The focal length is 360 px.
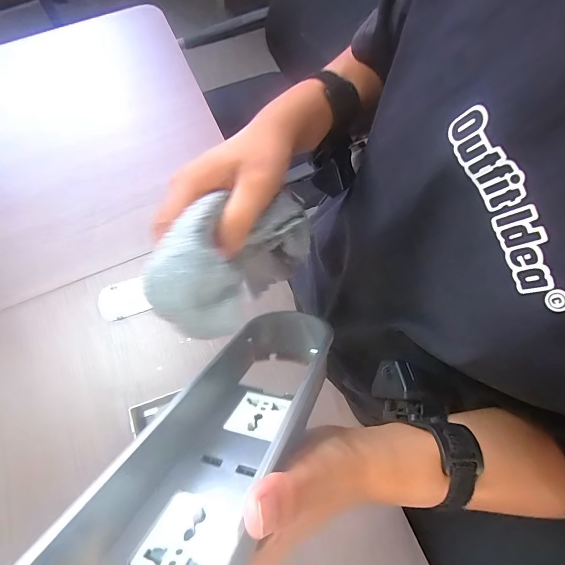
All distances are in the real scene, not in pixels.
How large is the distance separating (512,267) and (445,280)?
0.147 ft

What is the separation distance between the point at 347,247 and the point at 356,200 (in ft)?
0.141

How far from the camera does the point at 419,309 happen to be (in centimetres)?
26.4

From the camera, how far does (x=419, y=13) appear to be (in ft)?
0.765

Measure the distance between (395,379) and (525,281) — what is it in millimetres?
120

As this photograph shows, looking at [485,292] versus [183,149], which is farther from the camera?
[183,149]

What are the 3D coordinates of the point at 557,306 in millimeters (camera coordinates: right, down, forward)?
(137, 12, 179)

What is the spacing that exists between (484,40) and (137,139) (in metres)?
0.709

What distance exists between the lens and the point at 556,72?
160 mm

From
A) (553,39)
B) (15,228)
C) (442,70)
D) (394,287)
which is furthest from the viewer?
(15,228)

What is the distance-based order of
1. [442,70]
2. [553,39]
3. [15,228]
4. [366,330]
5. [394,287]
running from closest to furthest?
[553,39], [442,70], [394,287], [366,330], [15,228]

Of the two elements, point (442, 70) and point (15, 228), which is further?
point (15, 228)

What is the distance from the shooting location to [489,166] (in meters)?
0.196

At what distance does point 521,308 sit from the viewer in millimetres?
197

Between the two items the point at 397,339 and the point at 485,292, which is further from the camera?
the point at 397,339

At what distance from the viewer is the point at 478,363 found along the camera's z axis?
0.230 meters

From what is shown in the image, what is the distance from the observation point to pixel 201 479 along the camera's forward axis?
19.5 cm

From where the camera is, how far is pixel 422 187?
233 mm

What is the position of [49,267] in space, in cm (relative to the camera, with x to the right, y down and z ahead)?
(-42.5, -2.7, 65.8)

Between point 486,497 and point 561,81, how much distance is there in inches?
10.14

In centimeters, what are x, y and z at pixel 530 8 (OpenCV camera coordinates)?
(11.6, -12.7, 16.8)

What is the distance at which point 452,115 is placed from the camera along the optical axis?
8.11 inches

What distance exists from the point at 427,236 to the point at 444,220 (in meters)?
0.017
